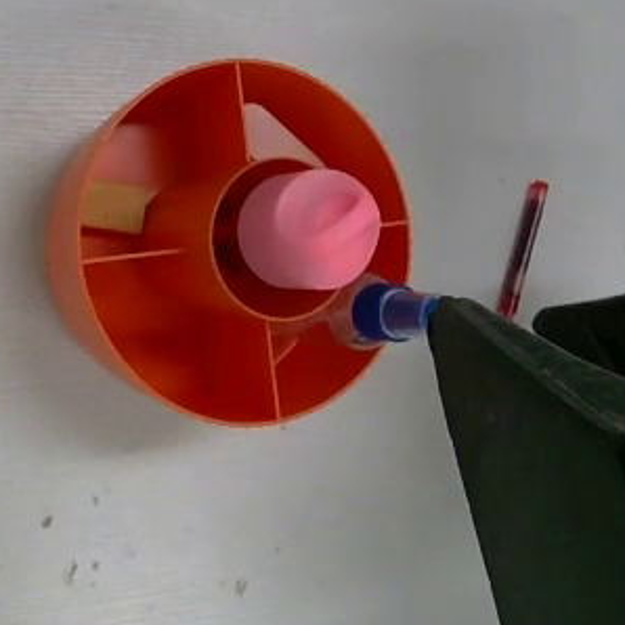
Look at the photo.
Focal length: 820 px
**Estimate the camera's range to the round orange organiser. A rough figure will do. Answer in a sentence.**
Its depth is about 37 cm.

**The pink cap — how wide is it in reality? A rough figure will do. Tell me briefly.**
Looks like 5 cm.

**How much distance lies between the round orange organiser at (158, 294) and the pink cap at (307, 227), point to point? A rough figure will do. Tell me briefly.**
Somewhere around 12 cm.

